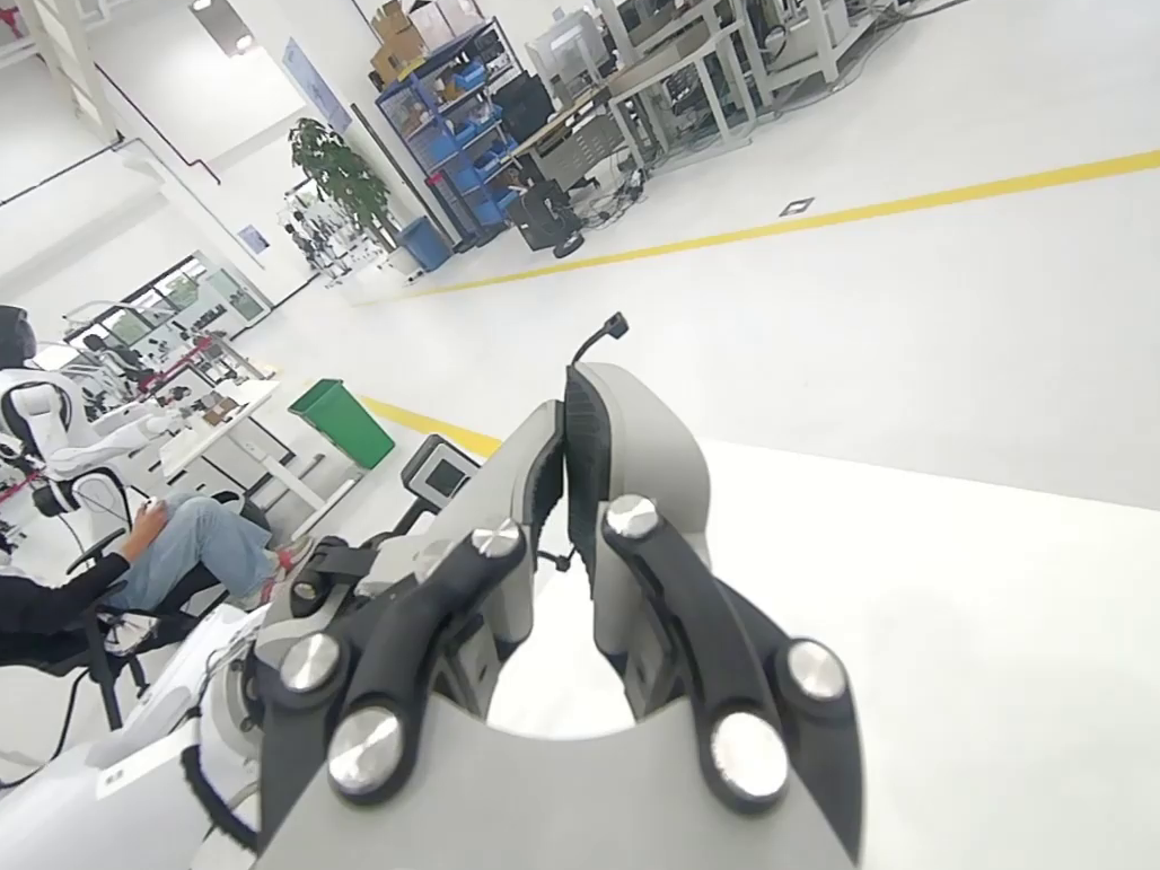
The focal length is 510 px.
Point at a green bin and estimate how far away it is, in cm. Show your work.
Position in the image: (325, 407)
Edge pixels: (309, 389), (377, 463)
Span in pixels = sqrt((377 - 309)^2 + (463 - 389)^2) = 100 px
True span: about 49.3 cm
Depth = focal length * true span / span in pixels = 510 * 49.3 / 100 = 251.4 cm
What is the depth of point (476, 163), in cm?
506.9
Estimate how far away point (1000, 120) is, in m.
1.926
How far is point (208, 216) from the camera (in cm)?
576.0
